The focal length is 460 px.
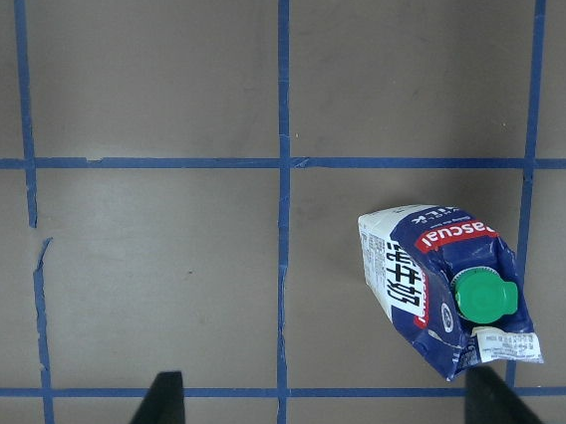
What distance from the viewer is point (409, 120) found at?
17.38 inches

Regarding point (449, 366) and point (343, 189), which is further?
point (343, 189)

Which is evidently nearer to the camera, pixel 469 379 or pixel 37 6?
pixel 469 379

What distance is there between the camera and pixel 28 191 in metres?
0.451

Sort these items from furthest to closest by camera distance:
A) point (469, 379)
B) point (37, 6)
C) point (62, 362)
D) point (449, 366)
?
point (62, 362) → point (37, 6) → point (449, 366) → point (469, 379)

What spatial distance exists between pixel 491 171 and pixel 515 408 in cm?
37.4

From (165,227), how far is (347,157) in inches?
7.48

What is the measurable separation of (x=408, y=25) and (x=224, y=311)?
0.328 metres

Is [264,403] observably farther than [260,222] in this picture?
Yes

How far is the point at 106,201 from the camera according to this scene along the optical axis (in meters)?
0.453

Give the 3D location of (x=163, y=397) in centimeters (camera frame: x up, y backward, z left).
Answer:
(-5.1, -12.8, 3.3)

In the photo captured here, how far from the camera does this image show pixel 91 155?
1.464ft

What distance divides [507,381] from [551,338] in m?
0.064

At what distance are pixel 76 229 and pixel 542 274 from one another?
0.468m

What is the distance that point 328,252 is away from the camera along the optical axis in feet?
1.514

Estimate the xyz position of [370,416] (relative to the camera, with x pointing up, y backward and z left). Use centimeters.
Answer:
(-21.7, -48.9, -9.2)

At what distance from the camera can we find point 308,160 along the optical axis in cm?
44.7

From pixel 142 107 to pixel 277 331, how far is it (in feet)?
0.844

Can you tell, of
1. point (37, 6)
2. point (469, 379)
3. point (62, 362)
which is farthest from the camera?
point (62, 362)

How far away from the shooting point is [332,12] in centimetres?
42.6

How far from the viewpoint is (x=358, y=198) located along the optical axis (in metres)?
0.453

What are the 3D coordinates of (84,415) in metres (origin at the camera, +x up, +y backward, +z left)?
(-0.215, -0.488, 0.209)

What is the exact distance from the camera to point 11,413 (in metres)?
0.488
